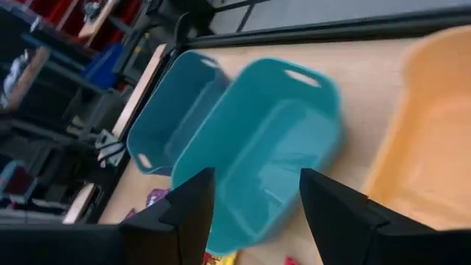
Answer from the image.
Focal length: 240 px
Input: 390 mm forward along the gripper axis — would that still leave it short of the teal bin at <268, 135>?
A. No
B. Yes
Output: A
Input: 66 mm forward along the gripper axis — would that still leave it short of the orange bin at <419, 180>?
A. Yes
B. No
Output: A
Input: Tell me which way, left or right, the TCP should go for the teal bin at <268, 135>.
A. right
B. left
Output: A
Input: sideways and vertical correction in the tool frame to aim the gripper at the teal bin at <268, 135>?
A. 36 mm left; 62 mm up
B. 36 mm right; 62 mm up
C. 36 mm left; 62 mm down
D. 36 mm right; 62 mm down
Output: D
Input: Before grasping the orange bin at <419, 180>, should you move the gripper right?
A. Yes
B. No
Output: A
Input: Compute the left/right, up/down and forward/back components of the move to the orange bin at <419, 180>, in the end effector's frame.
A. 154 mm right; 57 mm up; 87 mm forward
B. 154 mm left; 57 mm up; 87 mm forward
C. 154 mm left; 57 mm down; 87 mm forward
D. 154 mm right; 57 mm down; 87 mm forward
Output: D
